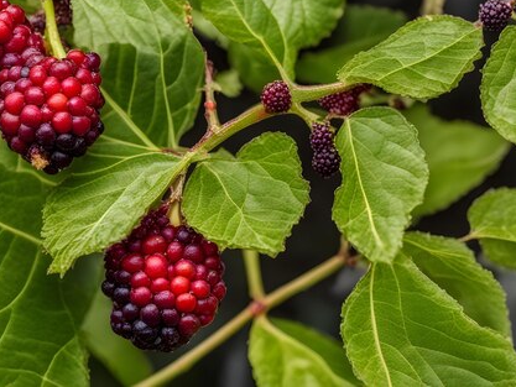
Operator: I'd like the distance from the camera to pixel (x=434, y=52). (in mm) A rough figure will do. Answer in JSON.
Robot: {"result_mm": 310}
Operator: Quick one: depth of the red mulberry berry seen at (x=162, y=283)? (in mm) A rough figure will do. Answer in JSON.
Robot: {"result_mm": 313}
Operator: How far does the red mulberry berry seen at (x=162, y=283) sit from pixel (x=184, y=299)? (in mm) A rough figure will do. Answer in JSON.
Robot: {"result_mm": 5}
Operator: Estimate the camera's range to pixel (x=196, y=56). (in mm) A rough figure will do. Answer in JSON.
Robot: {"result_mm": 350}
